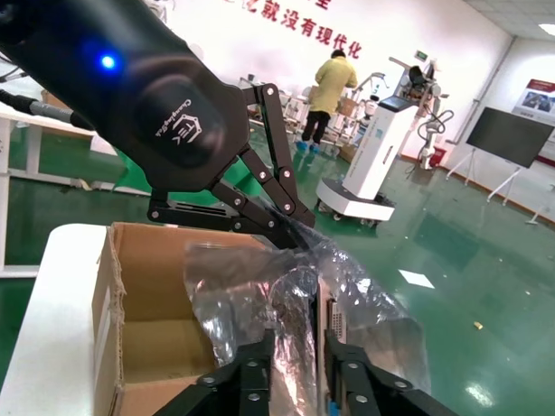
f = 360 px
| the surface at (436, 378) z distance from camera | 1742 mm |
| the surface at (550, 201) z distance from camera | 5769 mm |
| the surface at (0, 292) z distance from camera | 1383 mm |
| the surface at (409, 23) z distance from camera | 5873 mm |
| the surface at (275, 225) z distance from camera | 239 mm |
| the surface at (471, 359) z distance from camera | 1989 mm |
